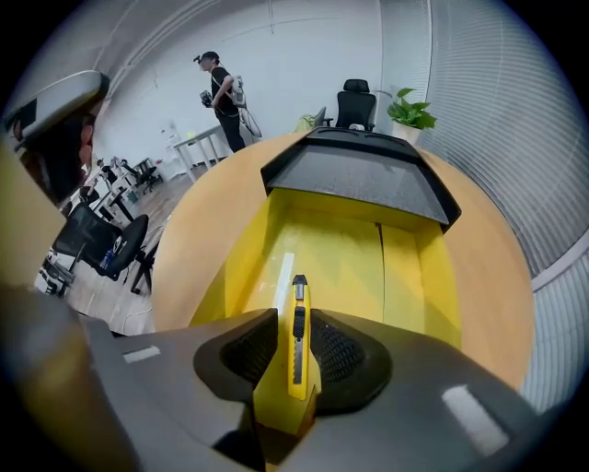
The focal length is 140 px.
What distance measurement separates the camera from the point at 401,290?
0.121 m

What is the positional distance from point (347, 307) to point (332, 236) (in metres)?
0.084

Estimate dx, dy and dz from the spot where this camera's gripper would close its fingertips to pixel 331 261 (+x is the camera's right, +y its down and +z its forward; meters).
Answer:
(0.048, -0.028, 0.046)

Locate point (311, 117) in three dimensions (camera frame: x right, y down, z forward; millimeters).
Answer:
(199, -1516, 1408)

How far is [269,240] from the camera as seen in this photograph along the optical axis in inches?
6.65

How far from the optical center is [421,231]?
0.442ft

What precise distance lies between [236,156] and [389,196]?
491 millimetres

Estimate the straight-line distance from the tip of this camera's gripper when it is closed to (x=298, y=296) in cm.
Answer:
1.5

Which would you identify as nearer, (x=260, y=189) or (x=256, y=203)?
(x=256, y=203)

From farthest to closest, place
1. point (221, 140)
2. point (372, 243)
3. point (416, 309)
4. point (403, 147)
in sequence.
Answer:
point (221, 140)
point (403, 147)
point (372, 243)
point (416, 309)

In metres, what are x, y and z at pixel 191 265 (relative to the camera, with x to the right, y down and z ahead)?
(-0.145, 0.037, 0.167)

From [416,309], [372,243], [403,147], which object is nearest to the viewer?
[416,309]

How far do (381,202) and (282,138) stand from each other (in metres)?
0.572

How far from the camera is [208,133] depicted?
1.562 m

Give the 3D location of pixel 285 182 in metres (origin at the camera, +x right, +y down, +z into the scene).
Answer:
(-0.011, -0.061, 0.146)

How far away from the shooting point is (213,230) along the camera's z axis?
0.206m

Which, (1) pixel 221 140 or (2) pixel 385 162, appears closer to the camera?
(2) pixel 385 162

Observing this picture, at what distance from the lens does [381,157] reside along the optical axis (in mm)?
182

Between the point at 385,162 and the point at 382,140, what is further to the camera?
the point at 382,140

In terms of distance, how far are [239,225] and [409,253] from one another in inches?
9.32

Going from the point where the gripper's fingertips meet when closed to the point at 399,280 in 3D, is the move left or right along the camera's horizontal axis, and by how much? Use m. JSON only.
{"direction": "right", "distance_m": 0.120}

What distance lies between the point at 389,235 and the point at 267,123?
2602 mm

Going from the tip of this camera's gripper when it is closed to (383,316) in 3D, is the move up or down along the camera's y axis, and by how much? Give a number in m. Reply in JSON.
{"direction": "down", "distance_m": 0.021}

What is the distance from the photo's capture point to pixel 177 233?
0.212m

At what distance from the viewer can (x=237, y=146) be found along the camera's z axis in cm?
152.5

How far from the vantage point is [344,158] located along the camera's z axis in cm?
17.9

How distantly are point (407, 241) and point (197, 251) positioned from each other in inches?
11.47
